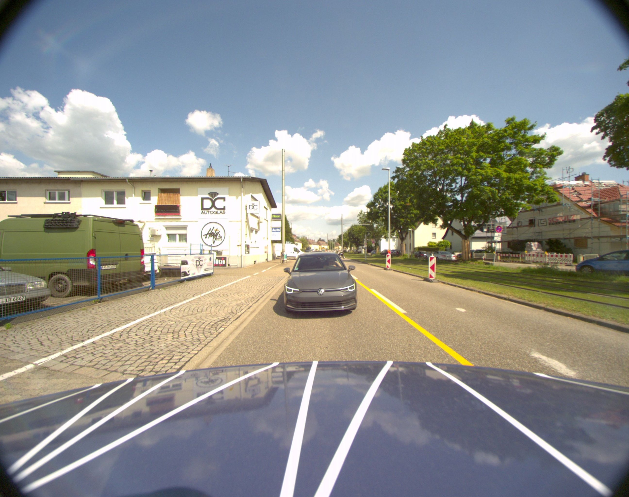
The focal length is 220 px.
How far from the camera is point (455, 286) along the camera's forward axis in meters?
9.42

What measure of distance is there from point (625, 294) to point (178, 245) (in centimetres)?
2468

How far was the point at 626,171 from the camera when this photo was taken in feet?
35.1

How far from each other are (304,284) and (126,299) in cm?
627

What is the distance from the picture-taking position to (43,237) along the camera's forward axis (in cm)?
665

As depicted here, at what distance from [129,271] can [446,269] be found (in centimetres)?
1928

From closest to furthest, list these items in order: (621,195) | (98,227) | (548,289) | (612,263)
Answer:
(98,227)
(548,289)
(612,263)
(621,195)

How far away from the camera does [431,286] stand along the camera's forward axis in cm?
993

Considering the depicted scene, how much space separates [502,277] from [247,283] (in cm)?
1418

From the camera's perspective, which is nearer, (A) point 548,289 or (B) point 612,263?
(A) point 548,289

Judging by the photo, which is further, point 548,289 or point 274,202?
point 274,202

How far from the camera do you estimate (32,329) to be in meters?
4.56

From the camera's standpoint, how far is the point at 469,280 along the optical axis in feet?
38.7

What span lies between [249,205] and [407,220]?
88.1ft

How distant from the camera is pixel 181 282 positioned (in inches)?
378

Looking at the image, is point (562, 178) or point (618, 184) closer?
point (562, 178)

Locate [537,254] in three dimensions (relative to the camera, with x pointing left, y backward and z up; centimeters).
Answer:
(-2304, -2291, -41)

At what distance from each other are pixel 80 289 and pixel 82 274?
169cm

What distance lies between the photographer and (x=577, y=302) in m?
6.91

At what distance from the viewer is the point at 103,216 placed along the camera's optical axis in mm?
17898

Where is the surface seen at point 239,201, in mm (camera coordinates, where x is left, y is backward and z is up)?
(6152, -17853, 4003)

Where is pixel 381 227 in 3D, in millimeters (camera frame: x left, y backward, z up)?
(-15767, -52983, 5711)

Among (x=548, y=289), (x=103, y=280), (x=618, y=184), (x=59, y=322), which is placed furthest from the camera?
(x=618, y=184)
